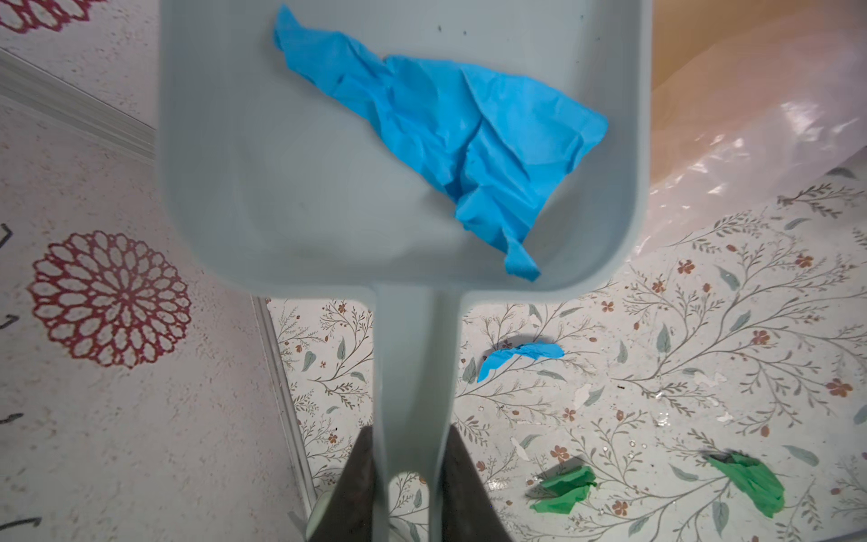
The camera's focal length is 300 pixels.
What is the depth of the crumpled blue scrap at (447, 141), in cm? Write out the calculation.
Physical size ~ 9.0 cm
Endpoints: (288, 67), (554, 191)
Apparent size = sqrt((554 - 288)**2 + (191 - 67)**2) = 293 px
Depth = focal length * physical size / apparent size = 300 * 9.0 / 293 = 9.2 cm
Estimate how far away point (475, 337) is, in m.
0.417
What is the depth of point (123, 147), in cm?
45.7
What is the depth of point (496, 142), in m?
0.095
